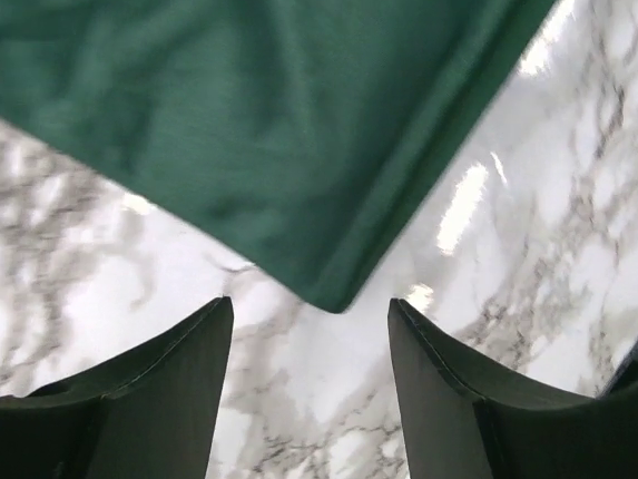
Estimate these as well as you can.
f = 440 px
Prompt: Work out how far the surface at (x=234, y=456) is from the camera's viewpoint.
Response: Around 268 millimetres

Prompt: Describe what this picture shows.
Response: A dark green cloth lies on a glossy white and grey marble-patterned surface, with two dark gripper fingers reaching in from the bottom of the view.

Prompt: Let me know the depth of the surface at (x=356, y=35).
Response: Around 193 millimetres

Prompt: What is the depth value of the napkin at (x=303, y=148)?
Response: Around 209 millimetres

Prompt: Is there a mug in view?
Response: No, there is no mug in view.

